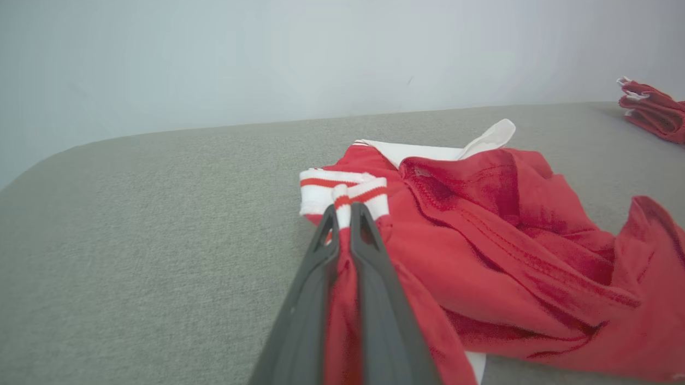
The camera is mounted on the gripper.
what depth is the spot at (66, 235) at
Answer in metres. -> Around 0.201 m.
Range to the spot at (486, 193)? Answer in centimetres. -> Around 18.1 cm.
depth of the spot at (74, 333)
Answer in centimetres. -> Around 14.3 cm.
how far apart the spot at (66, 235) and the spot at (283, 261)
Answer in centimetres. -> Around 18.6 cm.
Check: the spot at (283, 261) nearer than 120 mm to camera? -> No.
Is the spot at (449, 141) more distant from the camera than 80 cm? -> No.
